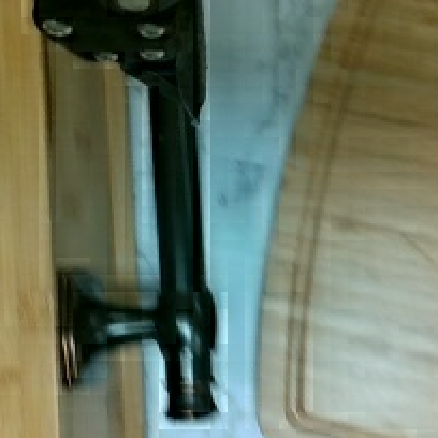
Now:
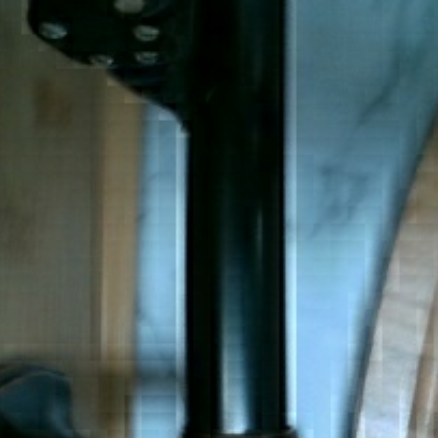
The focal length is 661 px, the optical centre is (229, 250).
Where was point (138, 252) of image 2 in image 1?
[134, 220]
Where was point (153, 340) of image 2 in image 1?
[145, 265]
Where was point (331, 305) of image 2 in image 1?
[247, 242]
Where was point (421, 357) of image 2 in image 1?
[295, 264]
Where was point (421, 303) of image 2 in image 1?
[293, 235]
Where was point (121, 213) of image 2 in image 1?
[122, 197]
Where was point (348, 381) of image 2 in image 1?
[259, 284]
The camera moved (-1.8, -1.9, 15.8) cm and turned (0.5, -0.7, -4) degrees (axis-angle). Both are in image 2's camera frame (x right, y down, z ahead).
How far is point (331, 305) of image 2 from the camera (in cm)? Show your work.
Same point in image 1: (247, 242)
Lens distortion: small
Corrected for the turn = (247, 242) rotated by (-0.5, 0.7, 4) degrees = (255, 249)
Shift in x = 255 - 331 = -76 px
Pixels from centre = 255 - 229 = 26 px
Depth = (focal length * move right - pixels from centre * move ahead) / shift = (661 * (-1.8) - 26 * 15.8) / (-76) = (-1189.8 - 410.8) / (-76) = -1600.6 / (-76) = 21.1 cm
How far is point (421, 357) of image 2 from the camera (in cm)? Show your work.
Same point in image 1: (295, 264)
Lens distortion: small
Corrected for the turn = (295, 264) rotated by (-0.5, 0.7, 4) degrees = (302, 275)
Shift in x = 302 - 421 = -119 px
Pixels from centre = 302 - 229 = 73 px
Depth = (focal length * move right - pixels from centre * move ahead) / shift = (661 * (-1.8) - 73 * 15.8) / (-119) = (-1189.8 - 1153.4) / (-119) = -2343.2 / (-119) = 19.7 cm
